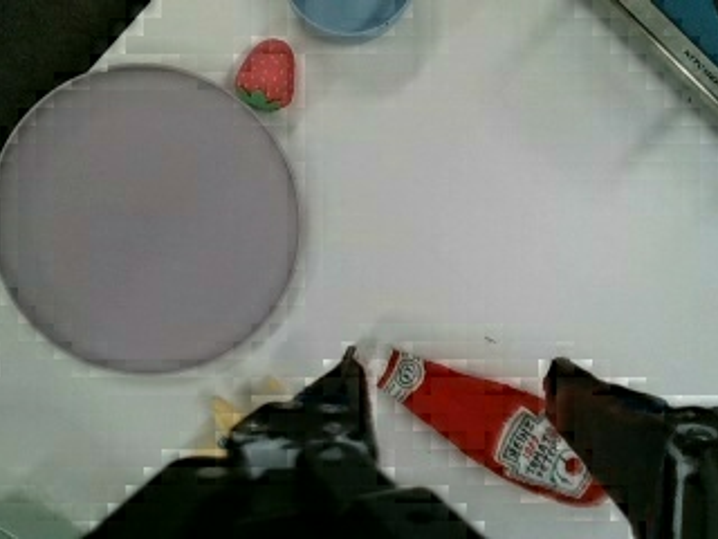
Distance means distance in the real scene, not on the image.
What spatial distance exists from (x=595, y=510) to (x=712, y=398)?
0.466 ft

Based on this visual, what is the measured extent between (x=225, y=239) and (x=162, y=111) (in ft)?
0.393

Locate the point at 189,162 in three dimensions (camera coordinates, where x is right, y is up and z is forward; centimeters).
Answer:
(-14.3, 9.0, 57.8)

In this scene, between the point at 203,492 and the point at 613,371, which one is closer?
the point at 203,492

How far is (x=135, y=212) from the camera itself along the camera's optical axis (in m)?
0.575

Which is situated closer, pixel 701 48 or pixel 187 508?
pixel 187 508

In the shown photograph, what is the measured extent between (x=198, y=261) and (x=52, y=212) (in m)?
0.126

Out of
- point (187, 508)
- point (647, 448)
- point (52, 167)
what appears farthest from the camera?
point (52, 167)

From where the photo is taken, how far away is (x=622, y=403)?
0.494ft

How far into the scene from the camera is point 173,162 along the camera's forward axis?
57.7cm

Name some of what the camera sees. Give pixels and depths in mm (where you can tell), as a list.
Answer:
- purple plate (144, 221): 576 mm
- strawberry (268, 75)
- table (512, 225)
- blue cup (348, 12)
- ketchup bottle (490, 425)

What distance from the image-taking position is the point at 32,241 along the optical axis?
556mm

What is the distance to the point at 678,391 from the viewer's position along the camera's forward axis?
24.58 inches

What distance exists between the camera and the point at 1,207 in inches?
21.63

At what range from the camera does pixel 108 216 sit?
1.877ft

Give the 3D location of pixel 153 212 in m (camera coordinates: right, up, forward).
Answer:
(-0.173, 0.048, 0.577)

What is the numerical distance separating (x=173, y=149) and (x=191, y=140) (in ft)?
0.055

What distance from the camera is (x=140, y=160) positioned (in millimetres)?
574
